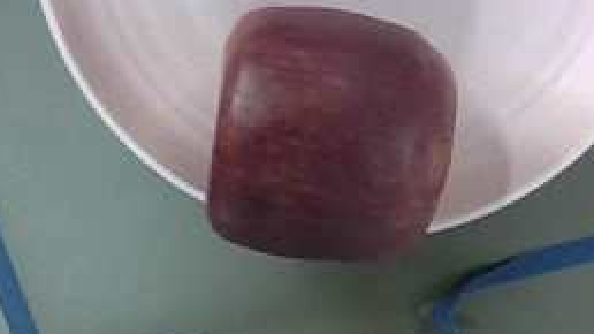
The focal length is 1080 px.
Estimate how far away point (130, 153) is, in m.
0.37
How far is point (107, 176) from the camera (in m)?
0.38
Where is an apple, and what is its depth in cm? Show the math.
Location: (334, 132)
Opposite edges: (319, 257), (348, 13)
Apparent span = √((348 - 319)² + (257 - 13)²) = 246 px
True span ≈ 7.0 cm
Depth = focal length × true span / apparent span = 1080 × 7.0 / 246 = 30.7 cm
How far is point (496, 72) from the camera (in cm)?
35.4
